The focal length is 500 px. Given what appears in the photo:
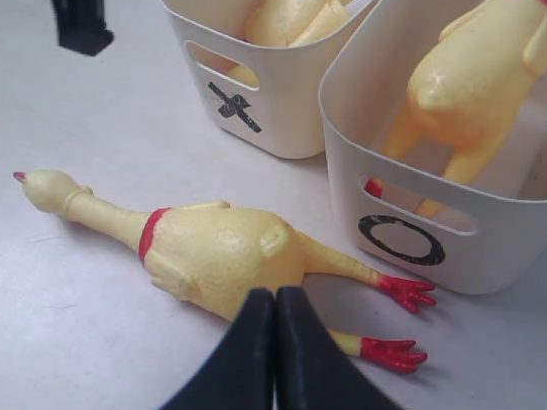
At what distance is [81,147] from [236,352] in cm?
49.4

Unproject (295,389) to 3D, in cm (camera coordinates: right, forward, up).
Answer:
(0.3, 7.9, -2.9)

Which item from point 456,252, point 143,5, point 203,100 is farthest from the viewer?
point 143,5

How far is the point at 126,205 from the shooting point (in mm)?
480

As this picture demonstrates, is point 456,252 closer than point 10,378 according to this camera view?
Yes

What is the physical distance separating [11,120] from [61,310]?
264 mm

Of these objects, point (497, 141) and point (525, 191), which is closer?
point (497, 141)

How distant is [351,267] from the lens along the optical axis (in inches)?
15.63

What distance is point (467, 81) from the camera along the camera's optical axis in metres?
0.34

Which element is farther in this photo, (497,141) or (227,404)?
(497,141)

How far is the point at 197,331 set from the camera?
0.40 metres

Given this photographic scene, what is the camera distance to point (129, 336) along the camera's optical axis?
402 mm

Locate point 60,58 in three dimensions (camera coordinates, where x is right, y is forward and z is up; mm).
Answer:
(-269, 627, 185)

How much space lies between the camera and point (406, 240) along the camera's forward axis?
35.8 cm

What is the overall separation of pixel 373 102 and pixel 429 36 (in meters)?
0.09

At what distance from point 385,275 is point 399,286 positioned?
0.045ft

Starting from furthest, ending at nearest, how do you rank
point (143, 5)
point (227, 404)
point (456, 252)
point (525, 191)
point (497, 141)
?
1. point (143, 5)
2. point (525, 191)
3. point (497, 141)
4. point (456, 252)
5. point (227, 404)

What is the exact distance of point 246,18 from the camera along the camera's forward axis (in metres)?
0.52

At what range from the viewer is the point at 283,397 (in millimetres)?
98

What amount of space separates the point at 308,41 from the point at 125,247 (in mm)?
259

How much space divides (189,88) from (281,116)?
18.5 cm

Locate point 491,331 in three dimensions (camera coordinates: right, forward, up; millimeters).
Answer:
(161, 373, -93)

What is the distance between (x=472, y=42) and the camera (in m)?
0.35
